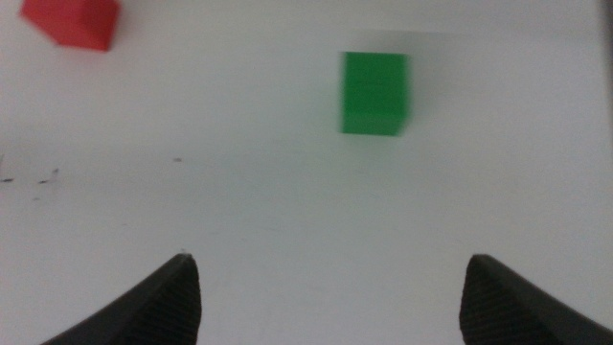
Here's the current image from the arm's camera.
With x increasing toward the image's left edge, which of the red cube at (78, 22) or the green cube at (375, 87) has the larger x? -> the red cube
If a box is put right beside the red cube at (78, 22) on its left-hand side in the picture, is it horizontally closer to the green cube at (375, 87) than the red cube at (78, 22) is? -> no
